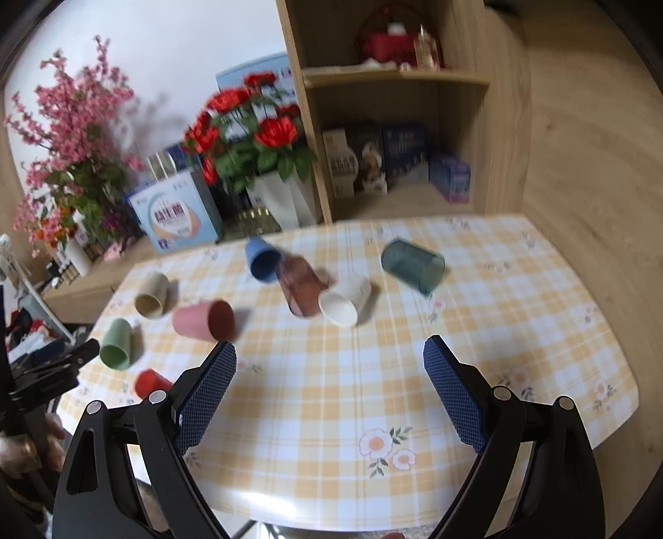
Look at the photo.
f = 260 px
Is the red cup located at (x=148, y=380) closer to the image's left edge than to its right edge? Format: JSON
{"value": "yes"}
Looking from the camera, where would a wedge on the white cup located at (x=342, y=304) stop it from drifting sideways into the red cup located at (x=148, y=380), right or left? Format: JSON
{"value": "left"}
